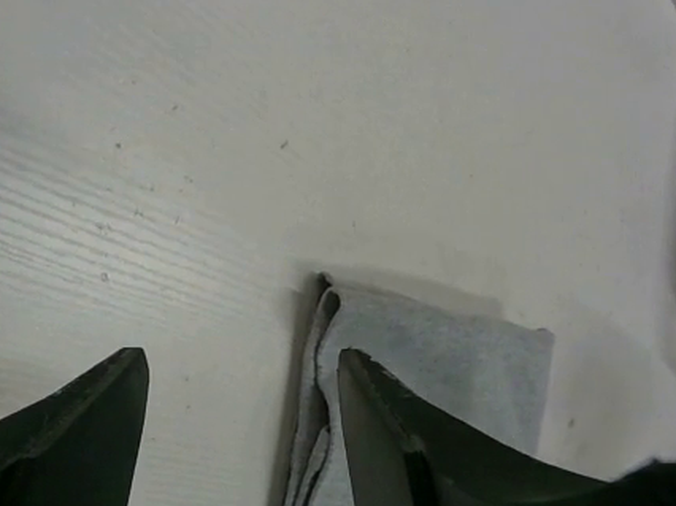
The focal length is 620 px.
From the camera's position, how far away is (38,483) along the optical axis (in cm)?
7.6

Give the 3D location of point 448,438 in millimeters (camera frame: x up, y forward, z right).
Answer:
(-26, 89, 15)

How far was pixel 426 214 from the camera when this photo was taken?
341 millimetres

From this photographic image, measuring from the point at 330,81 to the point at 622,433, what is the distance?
42.9cm

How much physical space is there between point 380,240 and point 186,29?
0.136 meters

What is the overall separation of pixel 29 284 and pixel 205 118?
0.305 feet

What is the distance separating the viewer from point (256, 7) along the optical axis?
0.844 ft

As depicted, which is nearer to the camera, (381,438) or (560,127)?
(381,438)

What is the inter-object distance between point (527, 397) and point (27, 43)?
0.968 ft

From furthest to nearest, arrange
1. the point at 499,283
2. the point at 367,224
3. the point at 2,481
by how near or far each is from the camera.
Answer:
the point at 499,283 → the point at 367,224 → the point at 2,481

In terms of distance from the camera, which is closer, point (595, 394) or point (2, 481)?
point (2, 481)

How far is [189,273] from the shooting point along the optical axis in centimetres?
22.8

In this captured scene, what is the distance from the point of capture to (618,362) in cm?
54.2

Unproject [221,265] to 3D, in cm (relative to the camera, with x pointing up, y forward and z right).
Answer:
(-0.5, 24.0, -4.6)

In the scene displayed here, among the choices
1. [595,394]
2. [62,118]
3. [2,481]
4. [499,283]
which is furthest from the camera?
[595,394]

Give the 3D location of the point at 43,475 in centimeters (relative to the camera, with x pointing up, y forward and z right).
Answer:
(-3.0, 7.8, -4.0)

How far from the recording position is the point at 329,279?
27.7cm

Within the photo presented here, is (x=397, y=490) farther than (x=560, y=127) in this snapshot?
No

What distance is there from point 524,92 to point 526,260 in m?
0.109

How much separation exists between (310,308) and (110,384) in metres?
0.164

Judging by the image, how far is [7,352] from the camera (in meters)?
0.177

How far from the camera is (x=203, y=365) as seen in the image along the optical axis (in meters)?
0.232

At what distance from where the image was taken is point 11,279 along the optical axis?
0.180 metres
